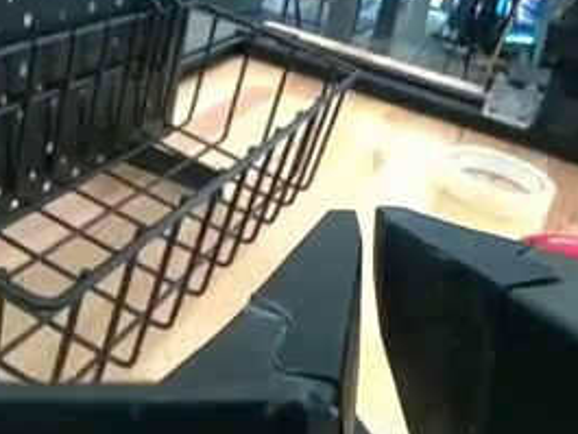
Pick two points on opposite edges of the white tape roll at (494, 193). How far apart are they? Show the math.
Real size ≈ 9.5 cm
Edge pixels: (436, 174), (548, 211)
Size in the image = √((548 - 436)² + (211 - 174)²) = 118 px
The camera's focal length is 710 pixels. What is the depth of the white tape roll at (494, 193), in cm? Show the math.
Depth = focal length × real size / size in the image = 710 × 9.5 / 118 = 57.2 cm
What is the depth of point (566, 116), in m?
0.720
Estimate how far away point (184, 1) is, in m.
0.474
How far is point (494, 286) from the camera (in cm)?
6.2
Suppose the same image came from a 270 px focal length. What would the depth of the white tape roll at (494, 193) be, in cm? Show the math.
Depth = focal length × real size / size in the image = 270 × 9.5 / 118 = 21.7 cm
